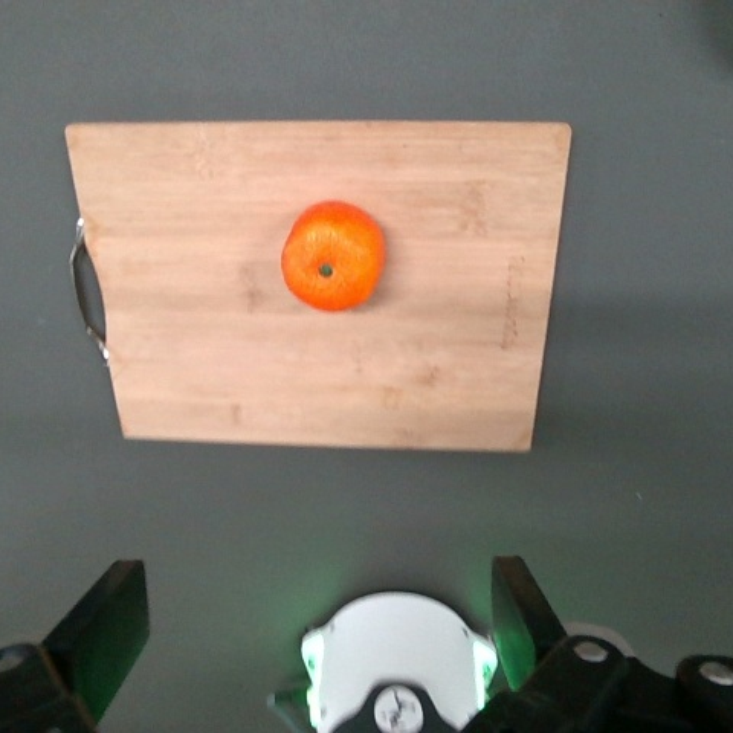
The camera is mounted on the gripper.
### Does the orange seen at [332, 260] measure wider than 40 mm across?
Yes.

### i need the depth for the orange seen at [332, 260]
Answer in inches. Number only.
14.1

